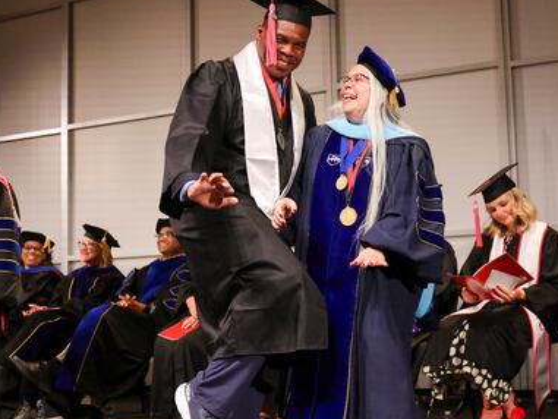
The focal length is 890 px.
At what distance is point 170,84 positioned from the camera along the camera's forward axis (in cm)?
774

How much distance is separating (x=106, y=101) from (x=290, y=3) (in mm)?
5180

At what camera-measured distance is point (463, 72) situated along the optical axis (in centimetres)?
646

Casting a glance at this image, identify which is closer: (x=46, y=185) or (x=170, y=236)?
(x=170, y=236)

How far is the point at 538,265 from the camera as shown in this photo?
182 inches

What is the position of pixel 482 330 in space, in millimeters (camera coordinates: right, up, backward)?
(1005, -597, -4353)

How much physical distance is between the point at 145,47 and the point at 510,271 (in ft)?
15.0

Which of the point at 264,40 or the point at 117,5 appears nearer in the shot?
the point at 264,40

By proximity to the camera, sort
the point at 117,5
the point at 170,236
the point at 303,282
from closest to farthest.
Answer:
the point at 303,282 → the point at 170,236 → the point at 117,5

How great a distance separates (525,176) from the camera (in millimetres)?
6145

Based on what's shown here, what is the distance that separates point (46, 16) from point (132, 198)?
207 centimetres

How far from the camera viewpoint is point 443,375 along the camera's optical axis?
436 cm

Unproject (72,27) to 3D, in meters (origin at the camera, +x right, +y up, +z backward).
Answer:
(-1.90, 1.68, -8.32)

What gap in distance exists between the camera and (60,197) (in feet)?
26.8

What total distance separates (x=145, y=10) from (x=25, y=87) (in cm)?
148

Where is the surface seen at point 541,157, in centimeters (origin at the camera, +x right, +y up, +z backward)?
(182, 36, -612)

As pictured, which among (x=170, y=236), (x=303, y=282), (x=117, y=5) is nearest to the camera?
(x=303, y=282)

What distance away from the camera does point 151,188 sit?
25.3 ft

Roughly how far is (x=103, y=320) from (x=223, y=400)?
279cm

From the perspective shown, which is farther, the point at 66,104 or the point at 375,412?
the point at 66,104

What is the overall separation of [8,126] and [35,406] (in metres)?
3.66

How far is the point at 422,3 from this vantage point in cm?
668

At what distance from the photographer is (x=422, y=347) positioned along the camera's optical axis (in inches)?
187
